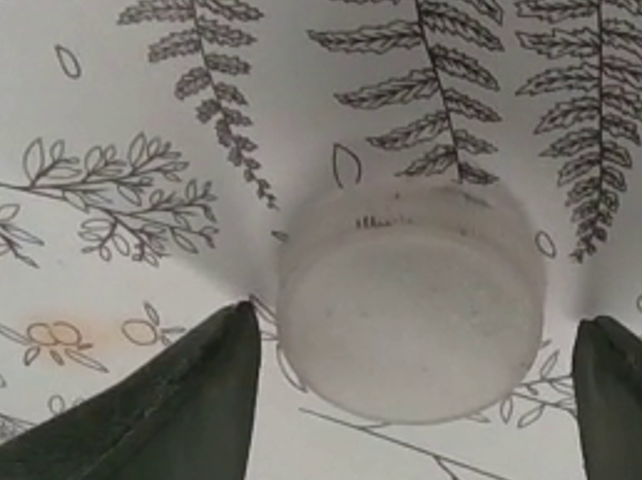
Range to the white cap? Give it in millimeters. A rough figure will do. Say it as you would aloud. One hundred forty-one millimetres.
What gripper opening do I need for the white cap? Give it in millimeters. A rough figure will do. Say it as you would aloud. Forty millimetres.
